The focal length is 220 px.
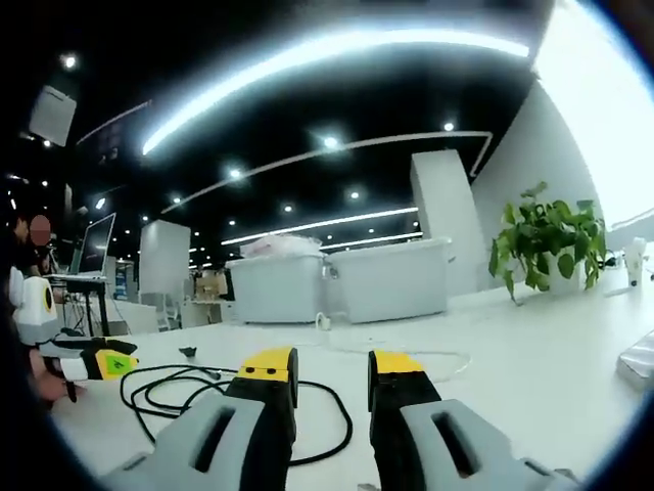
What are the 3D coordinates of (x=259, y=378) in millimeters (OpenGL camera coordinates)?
(-31, -53, -70)

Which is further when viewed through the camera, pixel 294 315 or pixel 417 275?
pixel 294 315

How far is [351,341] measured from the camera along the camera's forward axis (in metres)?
0.472

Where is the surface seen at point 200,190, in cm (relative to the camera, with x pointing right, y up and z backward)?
(-270.5, 108.1, -353.8)

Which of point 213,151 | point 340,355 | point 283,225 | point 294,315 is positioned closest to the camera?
point 340,355

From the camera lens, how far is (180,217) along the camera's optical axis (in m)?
4.455

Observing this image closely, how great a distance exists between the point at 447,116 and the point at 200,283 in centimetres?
543.6

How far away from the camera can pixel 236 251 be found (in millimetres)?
5531

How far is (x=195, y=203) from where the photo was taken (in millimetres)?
4079

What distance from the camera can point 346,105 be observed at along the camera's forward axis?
2.283 m

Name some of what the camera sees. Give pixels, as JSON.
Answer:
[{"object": "cable", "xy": [194, 394]}]

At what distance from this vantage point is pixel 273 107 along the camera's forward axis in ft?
7.145

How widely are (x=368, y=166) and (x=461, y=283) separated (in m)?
2.499

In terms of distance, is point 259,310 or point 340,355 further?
point 259,310

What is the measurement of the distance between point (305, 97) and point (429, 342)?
2.657 metres

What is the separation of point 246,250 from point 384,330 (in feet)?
2.393

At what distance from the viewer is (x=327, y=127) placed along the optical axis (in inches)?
104.31

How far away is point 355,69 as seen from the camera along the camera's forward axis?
1730mm
